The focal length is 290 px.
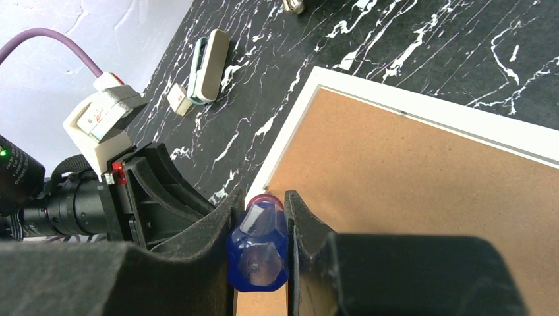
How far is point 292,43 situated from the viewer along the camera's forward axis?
1.062 ft

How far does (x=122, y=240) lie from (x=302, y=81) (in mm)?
226

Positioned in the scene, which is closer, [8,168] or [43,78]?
[8,168]

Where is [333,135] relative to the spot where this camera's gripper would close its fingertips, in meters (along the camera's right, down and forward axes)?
(0.053, -0.040, 0.095)

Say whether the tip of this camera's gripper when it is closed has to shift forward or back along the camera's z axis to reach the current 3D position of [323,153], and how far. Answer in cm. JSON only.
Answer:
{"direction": "forward", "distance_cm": 9.6}

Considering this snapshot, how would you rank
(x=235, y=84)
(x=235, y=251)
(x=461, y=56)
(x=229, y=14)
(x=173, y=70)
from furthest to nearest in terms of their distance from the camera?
(x=173, y=70) → (x=229, y=14) → (x=235, y=84) → (x=461, y=56) → (x=235, y=251)

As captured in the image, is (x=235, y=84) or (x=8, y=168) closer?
(x=8, y=168)

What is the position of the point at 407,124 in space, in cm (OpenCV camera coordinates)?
(9.2, -2.7, 20.4)

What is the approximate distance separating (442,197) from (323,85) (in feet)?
0.455

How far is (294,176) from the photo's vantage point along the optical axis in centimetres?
26.0

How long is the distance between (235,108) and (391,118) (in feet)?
0.691

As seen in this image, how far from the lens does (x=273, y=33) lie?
352 millimetres

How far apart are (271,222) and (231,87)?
307 mm

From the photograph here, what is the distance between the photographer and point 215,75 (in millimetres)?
396

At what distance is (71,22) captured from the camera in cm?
50.0

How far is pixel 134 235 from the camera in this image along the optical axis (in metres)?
0.246

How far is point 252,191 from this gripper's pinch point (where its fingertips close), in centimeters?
13.6

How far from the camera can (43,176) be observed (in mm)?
242

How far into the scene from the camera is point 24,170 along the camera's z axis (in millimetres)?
223

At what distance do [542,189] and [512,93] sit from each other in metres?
0.062

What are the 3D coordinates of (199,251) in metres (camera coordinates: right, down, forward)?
(-0.020, 0.022, 0.070)

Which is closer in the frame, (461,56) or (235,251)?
(235,251)

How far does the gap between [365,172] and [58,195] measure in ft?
0.853

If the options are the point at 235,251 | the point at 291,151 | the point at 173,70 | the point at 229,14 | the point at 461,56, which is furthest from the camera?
the point at 173,70

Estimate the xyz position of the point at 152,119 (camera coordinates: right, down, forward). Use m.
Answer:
(-0.238, -0.077, 0.531)

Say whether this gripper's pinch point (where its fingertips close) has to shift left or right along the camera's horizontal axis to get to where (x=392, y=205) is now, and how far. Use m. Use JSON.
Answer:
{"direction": "right", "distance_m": 0.085}

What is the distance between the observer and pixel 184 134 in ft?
1.435
